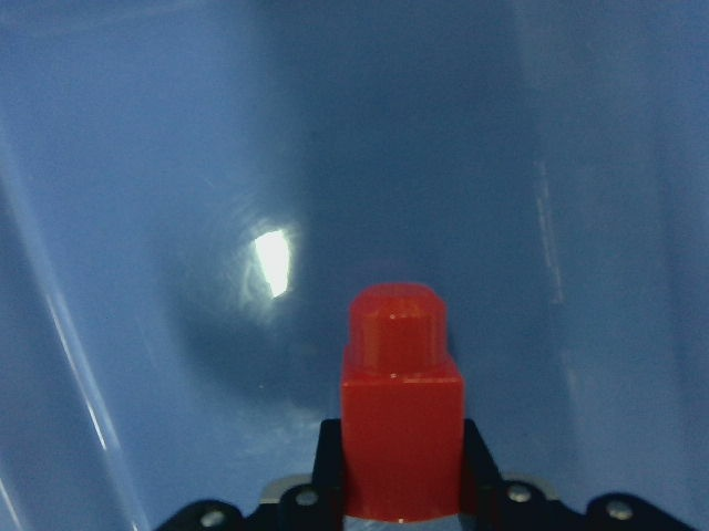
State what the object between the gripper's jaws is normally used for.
Building and stacking as a toy
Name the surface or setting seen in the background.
A shiny blue plastic surface
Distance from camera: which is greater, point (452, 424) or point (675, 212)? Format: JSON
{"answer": "point (675, 212)"}
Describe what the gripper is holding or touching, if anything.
The gripper is holding a red plastic block with a rounded stud on one end.
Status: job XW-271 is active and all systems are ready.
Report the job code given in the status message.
The job code is XW-271.
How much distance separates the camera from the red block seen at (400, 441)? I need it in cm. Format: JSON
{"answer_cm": 12.8}
